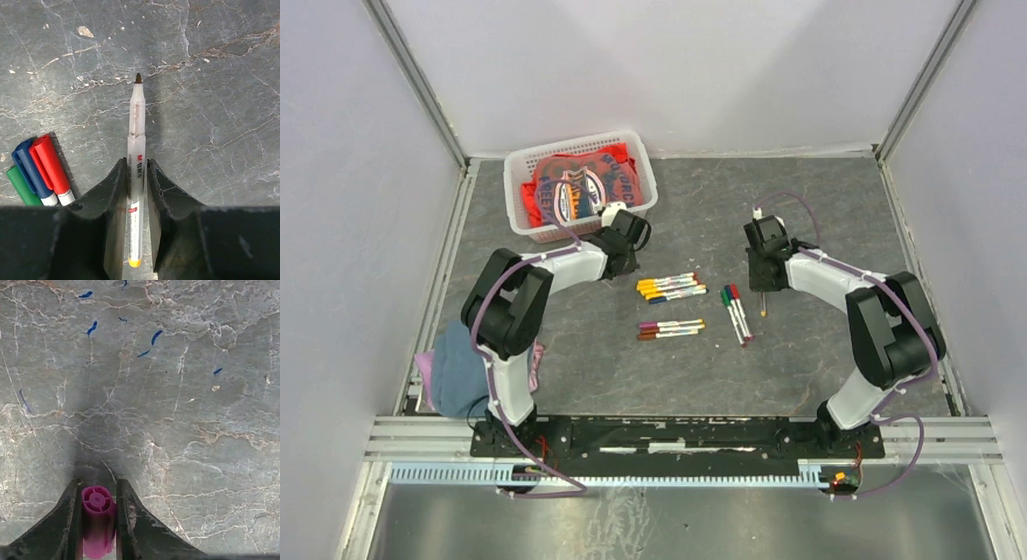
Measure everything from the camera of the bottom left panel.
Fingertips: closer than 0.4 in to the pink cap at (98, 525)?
nope

